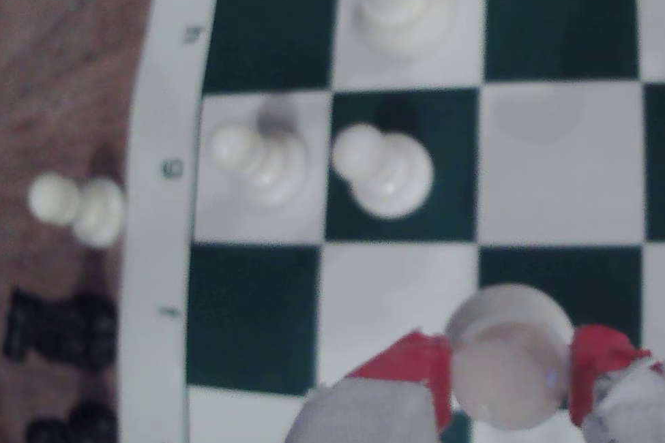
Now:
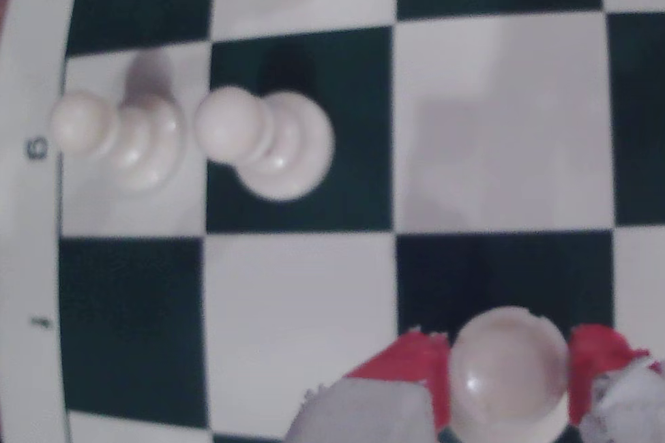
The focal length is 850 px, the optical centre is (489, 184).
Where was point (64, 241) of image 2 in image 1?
[196, 245]
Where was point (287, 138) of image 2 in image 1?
[398, 169]
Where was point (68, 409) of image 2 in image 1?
[189, 384]
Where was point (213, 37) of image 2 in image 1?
[334, 88]
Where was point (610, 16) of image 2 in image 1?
[646, 85]
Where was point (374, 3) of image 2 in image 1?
[466, 69]
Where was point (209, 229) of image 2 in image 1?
[328, 238]
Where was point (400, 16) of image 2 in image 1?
[486, 80]
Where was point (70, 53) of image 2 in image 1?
[206, 92]
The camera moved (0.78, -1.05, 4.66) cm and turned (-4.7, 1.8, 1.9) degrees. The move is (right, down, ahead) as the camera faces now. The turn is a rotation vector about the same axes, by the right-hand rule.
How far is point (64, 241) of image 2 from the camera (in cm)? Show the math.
Same point in image 1: (196, 245)
Lens distortion: too large to triangulate
Depth: about 15.6 cm
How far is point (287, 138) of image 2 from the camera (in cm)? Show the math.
Same point in image 1: (398, 169)
Lens distortion: small
Corrected for the turn = (398, 169) rotated by (4.7, -1.8, -1.9) degrees = (369, 102)
Disparity in x = 369 - 287 = 82 px
Pixels from centre = 369 - 489 = -120 px
Depth = (focal length * move right - pixels from centre * move ahead) / disparity = (850 * 0.78 - (-120) * 4.66) / 82 = (663 - (-559.2)) / 82 = 1222.2 / 82 = 14.9 cm
